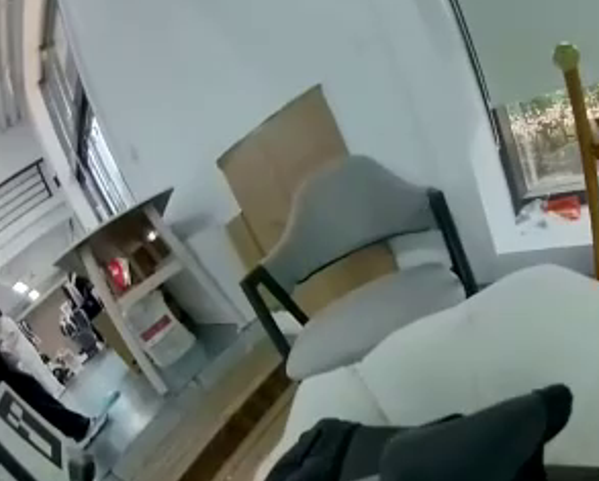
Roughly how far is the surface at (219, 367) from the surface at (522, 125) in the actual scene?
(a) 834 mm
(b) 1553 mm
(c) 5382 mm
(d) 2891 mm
b
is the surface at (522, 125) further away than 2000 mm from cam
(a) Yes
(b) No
b
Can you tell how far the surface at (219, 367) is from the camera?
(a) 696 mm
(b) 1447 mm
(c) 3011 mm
b
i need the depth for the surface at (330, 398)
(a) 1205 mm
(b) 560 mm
b
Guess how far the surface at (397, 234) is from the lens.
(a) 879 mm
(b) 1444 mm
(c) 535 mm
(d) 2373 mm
a
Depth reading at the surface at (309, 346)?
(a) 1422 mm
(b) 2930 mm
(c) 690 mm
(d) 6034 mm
c
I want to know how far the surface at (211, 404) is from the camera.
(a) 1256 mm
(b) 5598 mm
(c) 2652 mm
a
